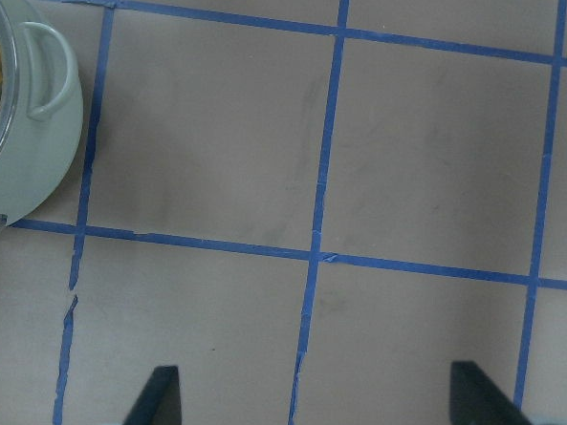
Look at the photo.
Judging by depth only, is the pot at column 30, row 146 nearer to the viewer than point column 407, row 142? Yes.
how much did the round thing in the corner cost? there's no way to tell its price from the photo.
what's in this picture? a tiled surface with dark blue grout lines, part of a pale round dish or pot with a handle at the top left, and two dark gripper tips at the bottom edge.
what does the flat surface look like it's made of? it looks like ceramic or stone tile.
